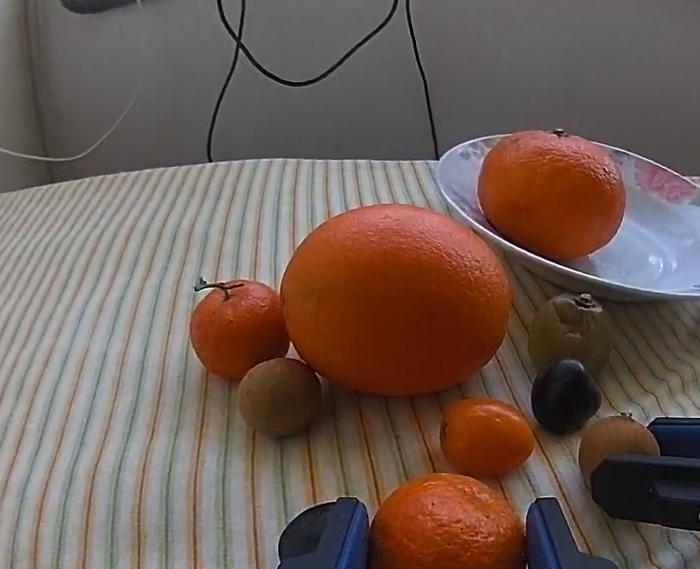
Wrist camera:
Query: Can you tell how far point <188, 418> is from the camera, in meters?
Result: It's 0.179 m away.
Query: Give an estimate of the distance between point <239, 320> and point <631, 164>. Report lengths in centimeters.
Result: Approximately 26.9 cm.
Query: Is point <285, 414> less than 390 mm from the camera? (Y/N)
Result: Y
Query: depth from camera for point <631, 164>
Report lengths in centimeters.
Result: The depth is 31.0 cm.
